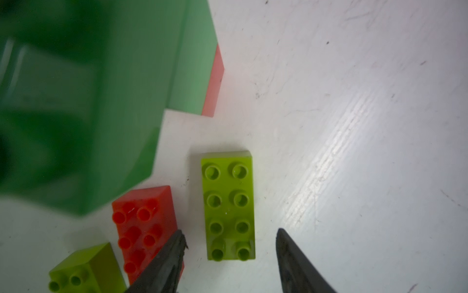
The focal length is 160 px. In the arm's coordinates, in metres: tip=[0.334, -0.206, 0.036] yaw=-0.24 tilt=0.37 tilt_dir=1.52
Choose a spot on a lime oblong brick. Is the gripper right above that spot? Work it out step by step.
Lime oblong brick: at (228, 205)
Going straight down, the gripper lands at: (232, 229)
Gap right in the picture ≈ -0.003 m
Gap up in the picture ≈ 0.015 m
Picture right, in the arm's axes = (cos(yaw), sin(yaw)) = (cos(-0.24), sin(-0.24)) = (0.971, -0.238)
Picture up, in the arm's axes = (-sin(yaw), cos(yaw)) = (0.238, 0.971)
Move = gap right · picture right + gap up · picture up = -0.003 · (0.971, -0.238) + 0.015 · (0.238, 0.971) = (0.001, 0.015) m
Goal = tip + move = (0.334, -0.206) + (0.001, 0.015) = (0.335, -0.191) m
Distance to move = √(0.001² + 0.015²) = 0.015 m
Lined up (within 0.02 m)? 0.015 < 0.02, so yes
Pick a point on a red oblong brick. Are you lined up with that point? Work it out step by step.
Red oblong brick: at (144, 223)
Going straight down, the gripper lands at: (232, 229)
Gap right in the picture ≈ -0.058 m
Gap up in the picture ≈ 0.001 m
Picture right, in the arm's axes = (cos(yaw), sin(yaw)) = (cos(-0.24), sin(-0.24)) = (0.971, -0.238)
Picture up, in the arm's axes = (-sin(yaw), cos(yaw)) = (0.238, 0.971)
Move = gap right · picture right + gap up · picture up = -0.058 · (0.971, -0.238) + 0.001 · (0.238, 0.971) = (-0.056, 0.015) m
Goal = tip + move = (0.334, -0.206) + (-0.056, 0.015) = (0.278, -0.191) m
Distance to move = √((-0.056)² + 0.015²) = 0.058 m
Lined up (within 0.02 m)? 0.058 ≥ 0.02, so no
